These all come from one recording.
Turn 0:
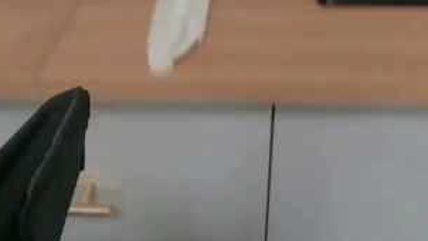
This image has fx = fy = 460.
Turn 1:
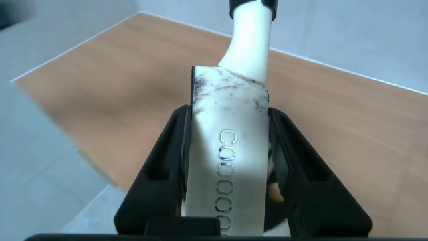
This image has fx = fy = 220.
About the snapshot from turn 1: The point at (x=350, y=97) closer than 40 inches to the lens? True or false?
True
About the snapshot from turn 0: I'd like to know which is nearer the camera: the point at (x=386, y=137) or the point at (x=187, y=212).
The point at (x=386, y=137)
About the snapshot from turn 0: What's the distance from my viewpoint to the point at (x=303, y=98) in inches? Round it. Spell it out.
Eleven inches
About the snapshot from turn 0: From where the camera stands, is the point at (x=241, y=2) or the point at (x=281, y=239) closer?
The point at (x=241, y=2)
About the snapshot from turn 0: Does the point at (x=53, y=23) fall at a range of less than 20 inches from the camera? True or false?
True
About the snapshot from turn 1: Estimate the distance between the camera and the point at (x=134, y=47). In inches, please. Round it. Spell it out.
Thirty-four inches
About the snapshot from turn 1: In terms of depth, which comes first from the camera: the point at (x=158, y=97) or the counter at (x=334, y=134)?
The counter at (x=334, y=134)
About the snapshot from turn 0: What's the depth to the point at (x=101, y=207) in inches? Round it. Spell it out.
Fifteen inches
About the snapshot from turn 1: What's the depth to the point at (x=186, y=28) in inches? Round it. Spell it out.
Thirty-five inches
